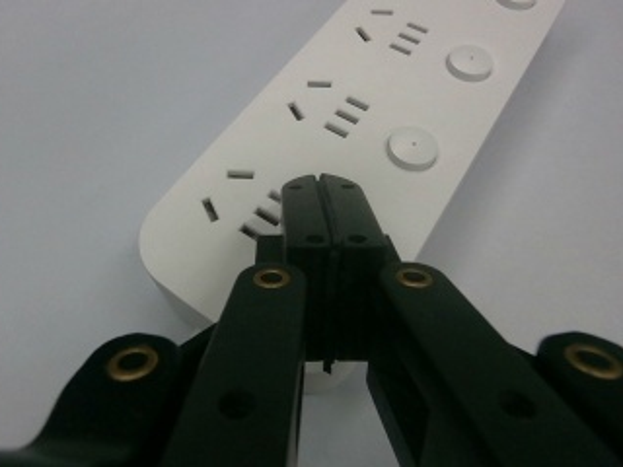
Input: Depth to the white power strip at (376, 109), please. (Unit: centimetres) Roughly is fine. Return JSON.
Output: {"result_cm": 13}
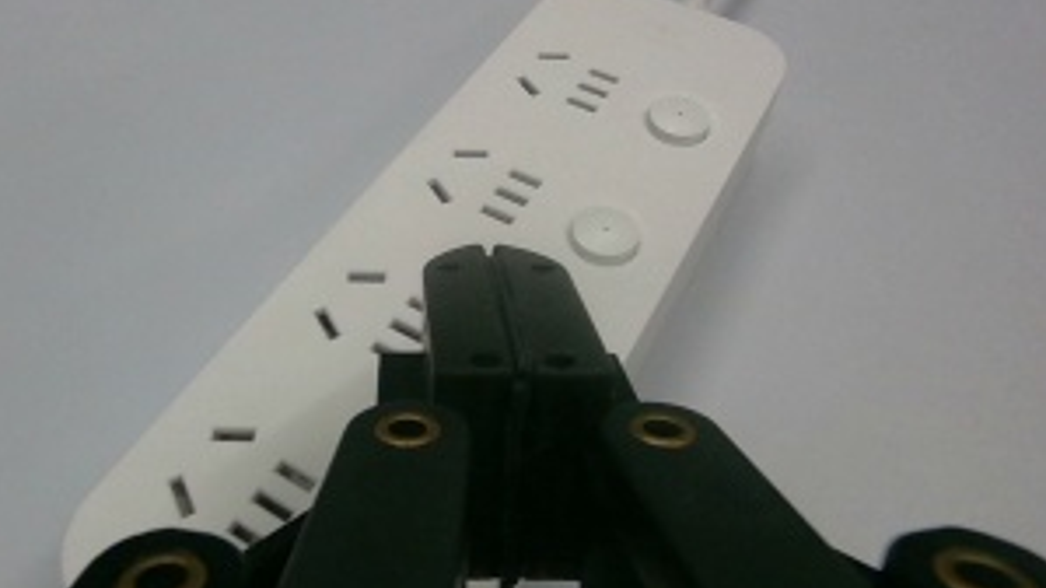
Input: Depth to the round button at (599, 232), please. (Unit: centimetres) Roughly is fine. Return JSON.
Output: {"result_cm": 16}
